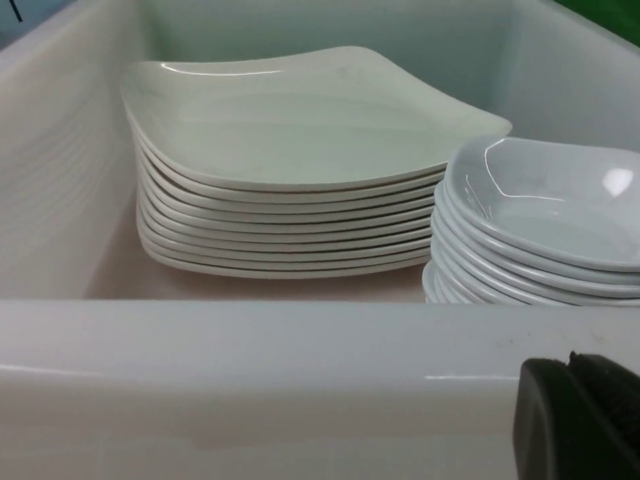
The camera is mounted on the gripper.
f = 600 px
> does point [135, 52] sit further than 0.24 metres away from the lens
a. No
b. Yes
b
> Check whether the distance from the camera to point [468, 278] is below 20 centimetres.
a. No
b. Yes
a
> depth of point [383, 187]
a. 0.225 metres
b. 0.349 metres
b
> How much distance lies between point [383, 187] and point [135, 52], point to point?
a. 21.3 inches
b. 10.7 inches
b
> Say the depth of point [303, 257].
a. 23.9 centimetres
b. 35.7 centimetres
b
